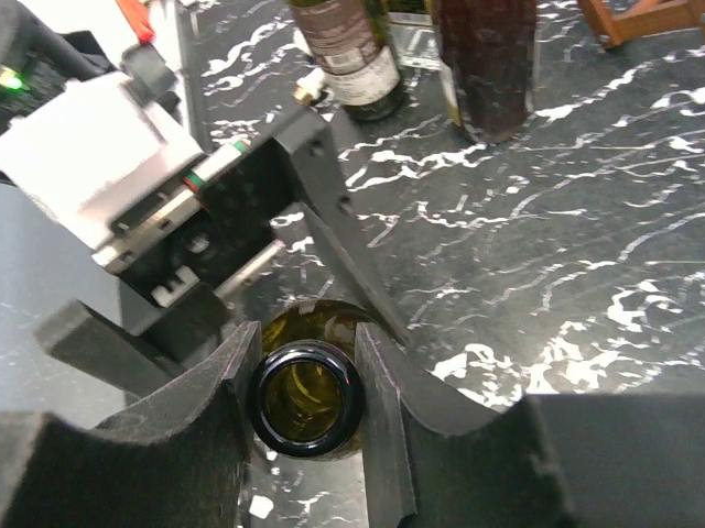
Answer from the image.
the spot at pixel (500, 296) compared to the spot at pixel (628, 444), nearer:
the spot at pixel (628, 444)
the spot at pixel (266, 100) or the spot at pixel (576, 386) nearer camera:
the spot at pixel (576, 386)
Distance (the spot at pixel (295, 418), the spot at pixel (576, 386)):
30.8 centimeters
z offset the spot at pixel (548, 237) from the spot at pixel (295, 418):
28.2 centimeters
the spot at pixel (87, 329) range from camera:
17.1 centimeters
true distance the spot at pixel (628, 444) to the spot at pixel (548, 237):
41.1 centimeters
